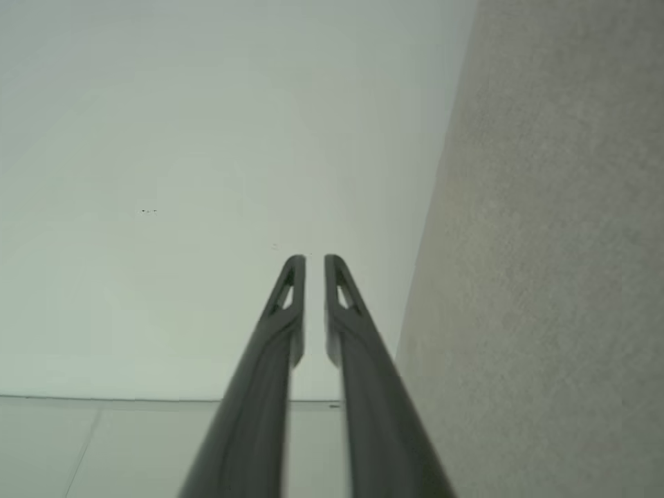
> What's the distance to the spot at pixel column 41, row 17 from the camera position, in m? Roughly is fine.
0.43 m
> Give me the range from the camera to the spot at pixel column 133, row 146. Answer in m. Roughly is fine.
0.54 m
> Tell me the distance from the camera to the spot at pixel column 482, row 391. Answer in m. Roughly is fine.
0.26 m
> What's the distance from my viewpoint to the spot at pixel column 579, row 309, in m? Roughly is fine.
0.17 m
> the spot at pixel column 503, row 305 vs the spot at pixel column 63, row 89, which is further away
the spot at pixel column 63, row 89
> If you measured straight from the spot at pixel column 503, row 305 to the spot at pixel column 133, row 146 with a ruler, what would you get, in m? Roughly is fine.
0.59 m
